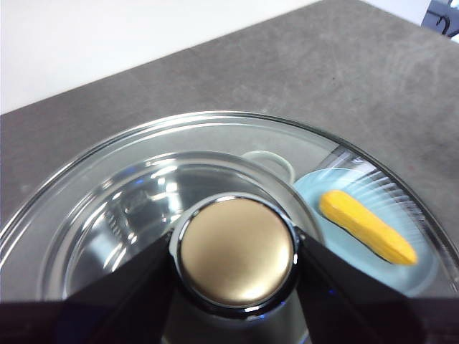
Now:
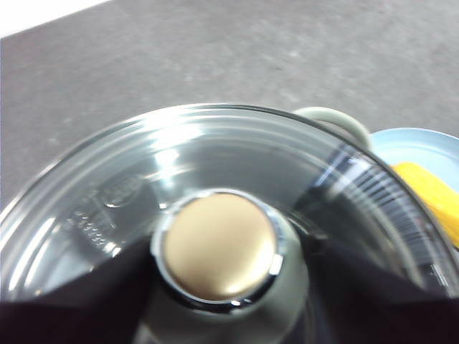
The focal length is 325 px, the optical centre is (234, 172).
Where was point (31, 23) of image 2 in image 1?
[66, 87]
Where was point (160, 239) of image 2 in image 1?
moved
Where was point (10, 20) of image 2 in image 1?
[50, 85]
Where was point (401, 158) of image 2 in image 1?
[338, 187]
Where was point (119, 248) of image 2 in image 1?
[131, 236]
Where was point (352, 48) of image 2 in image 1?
[309, 106]
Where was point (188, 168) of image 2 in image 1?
[176, 187]
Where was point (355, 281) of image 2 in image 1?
on the gripper
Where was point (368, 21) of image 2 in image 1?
[323, 85]
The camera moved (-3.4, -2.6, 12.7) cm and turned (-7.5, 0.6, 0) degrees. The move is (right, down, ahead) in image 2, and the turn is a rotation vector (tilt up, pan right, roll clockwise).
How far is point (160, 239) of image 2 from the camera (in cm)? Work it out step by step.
In image 1: it moved, so can't triangulate
Estimated depth ≈ 11.5 cm
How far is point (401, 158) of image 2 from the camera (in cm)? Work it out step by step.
In image 1: (338, 187)
Lens distortion: small
With the camera's turn undone = (338, 187) rotated by (7.5, -0.6, 0) degrees = (335, 144)
Shift in x = 335 - 401 = -66 px
Pixels from centre = 335 - 234 = 101 px
Depth = (focal length * move right - pixels from centre * move ahead) / shift = (325 * (-3.4) - 101 * 12.7) / (-66) = (-1105 - 1282.7) / (-66) = -2387.7 / (-66) = 36.2 cm
